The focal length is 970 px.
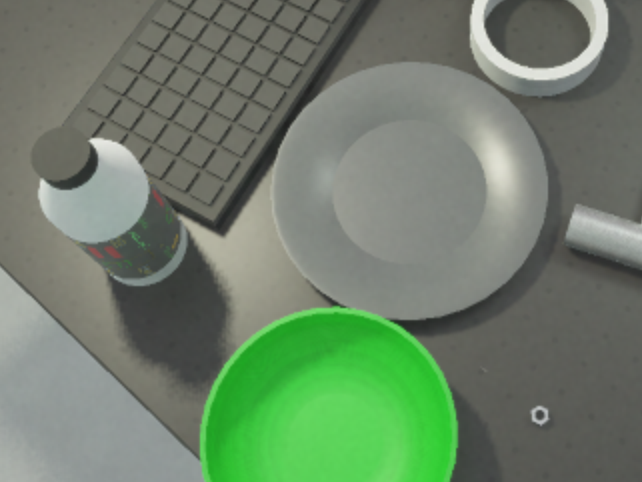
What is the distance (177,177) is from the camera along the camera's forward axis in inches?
24.95

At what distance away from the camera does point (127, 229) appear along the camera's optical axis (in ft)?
1.797

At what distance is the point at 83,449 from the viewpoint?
1376mm

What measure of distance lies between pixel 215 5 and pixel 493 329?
0.293 m

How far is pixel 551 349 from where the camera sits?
586 mm

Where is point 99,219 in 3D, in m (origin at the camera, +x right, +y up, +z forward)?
(-0.117, 0.013, 0.529)

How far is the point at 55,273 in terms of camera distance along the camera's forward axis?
64.1 centimetres

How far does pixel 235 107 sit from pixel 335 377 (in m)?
0.190

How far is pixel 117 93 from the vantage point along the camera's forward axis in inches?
26.07

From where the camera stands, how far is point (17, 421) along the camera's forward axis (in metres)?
1.400

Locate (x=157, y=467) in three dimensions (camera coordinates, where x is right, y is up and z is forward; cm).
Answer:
(-21.7, -30.0, 135.5)

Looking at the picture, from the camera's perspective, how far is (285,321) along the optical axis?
56.9 centimetres
